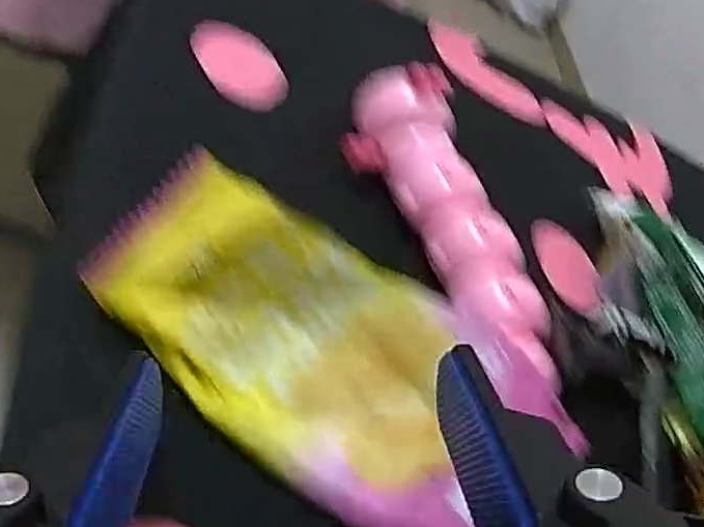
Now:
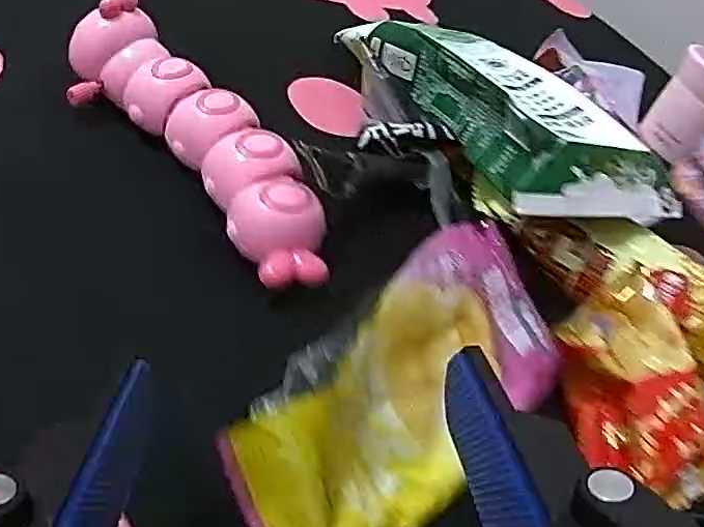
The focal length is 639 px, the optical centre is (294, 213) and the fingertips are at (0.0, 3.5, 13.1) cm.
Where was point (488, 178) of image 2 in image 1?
[683, 402]
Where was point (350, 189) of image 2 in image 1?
[578, 371]
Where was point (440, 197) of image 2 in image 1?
[650, 410]
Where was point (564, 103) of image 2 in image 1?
out of view
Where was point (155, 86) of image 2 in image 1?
[434, 178]
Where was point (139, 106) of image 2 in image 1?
[412, 192]
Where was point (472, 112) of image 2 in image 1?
[692, 333]
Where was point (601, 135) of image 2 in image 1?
out of view
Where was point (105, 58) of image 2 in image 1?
[390, 125]
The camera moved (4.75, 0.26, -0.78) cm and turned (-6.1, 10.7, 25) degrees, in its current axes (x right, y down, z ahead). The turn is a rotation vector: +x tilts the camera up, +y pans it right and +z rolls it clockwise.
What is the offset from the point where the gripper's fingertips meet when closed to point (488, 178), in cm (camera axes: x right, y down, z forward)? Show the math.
Match in image 1: (683, 402)
Lens distortion: too large to triangulate
Depth by eye: about 23.3 cm
Right of the camera: about 7.3 cm
Down from the camera: about -1.3 cm
Offset = (right, down, depth) - fingertips = (7.3, -1.3, 23.3) - (0.0, 3.5, 13.1) = (7.3, -4.8, 10.2) cm
If I closed now, would that point be between the fingertips? no
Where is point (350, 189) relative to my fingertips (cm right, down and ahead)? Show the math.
Match in image 1: (578, 371)
Lens distortion: too large to triangulate
Depth by eye: about 22.7 cm
Right of the camera = (x - centre x) * depth / focal length = (350 - 294) * 22.7 / 639 = 2.0 cm
Down from the camera = (y - centre y) * depth / focal length = (189 - 213) * 22.7 / 639 = -0.9 cm
Offset = (right, down, depth) - fingertips = (2.0, -0.9, 22.7) - (0.0, 3.5, 13.1) = (2.0, -4.4, 9.6) cm
If I closed now, would that point be between the fingertips? no
